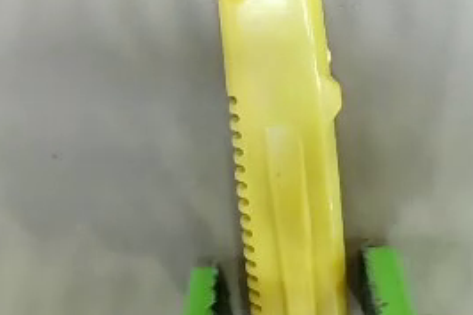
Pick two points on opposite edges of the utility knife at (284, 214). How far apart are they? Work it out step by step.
Actual size ≈ 2.2 cm
Edge pixels: (241, 221), (341, 206)
Size in the image = sqrt((341 - 241)^2 + (221 - 206)^2) = 101 px
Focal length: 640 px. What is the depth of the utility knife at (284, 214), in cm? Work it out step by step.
Distance = focal length * actual size / size in the image = 640 * 2.2 / 101 = 13.9 cm
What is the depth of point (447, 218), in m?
0.15
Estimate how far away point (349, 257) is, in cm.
15.5
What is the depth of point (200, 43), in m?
0.14
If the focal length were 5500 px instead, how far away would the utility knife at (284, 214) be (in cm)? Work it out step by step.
Distance = focal length * actual size / size in the image = 5500 * 2.2 / 101 = 119.8 cm
